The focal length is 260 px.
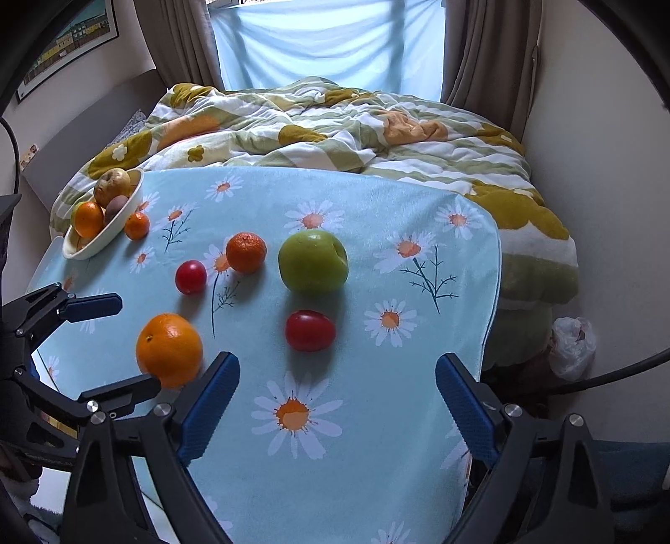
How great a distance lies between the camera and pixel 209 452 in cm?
14.5

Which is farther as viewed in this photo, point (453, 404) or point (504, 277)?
point (504, 277)

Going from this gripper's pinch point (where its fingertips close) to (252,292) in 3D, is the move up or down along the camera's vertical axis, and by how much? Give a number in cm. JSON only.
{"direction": "up", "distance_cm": 3.1}

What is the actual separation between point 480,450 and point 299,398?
13.0cm

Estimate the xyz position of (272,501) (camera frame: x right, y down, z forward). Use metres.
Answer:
(-0.043, 0.147, 0.127)

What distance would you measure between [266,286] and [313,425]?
12.2 cm

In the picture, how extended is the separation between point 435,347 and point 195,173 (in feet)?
1.32

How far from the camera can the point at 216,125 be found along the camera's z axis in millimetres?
764

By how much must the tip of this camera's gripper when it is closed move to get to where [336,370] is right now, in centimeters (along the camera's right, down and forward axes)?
(0.0, 2.3, 4.9)

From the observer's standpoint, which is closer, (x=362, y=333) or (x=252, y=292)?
(x=362, y=333)

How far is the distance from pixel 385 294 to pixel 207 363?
0.16m

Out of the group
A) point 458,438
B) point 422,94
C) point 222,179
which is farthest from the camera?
point 422,94

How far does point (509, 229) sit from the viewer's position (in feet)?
1.17

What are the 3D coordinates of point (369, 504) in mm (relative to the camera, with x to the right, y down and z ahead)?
(22, 145, 124)

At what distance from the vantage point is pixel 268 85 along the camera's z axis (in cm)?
119.0

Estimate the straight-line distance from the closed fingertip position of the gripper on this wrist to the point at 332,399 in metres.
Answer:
0.06

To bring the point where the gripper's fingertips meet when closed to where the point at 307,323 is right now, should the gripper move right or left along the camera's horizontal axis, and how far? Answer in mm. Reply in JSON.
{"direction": "left", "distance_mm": 20}

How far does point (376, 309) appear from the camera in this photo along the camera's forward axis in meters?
0.20

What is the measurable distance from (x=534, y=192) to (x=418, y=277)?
488 millimetres

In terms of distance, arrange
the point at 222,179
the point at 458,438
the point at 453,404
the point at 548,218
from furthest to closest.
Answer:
the point at 548,218
the point at 222,179
the point at 458,438
the point at 453,404

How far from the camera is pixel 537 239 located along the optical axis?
32.5cm

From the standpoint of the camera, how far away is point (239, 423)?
0.16 metres

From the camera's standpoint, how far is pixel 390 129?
0.65 m

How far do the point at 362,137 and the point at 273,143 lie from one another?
25.8cm

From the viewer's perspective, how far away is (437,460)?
13.6 centimetres

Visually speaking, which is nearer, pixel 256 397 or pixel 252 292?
pixel 256 397

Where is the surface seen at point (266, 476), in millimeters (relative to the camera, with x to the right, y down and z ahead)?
(-48, 131, 137)
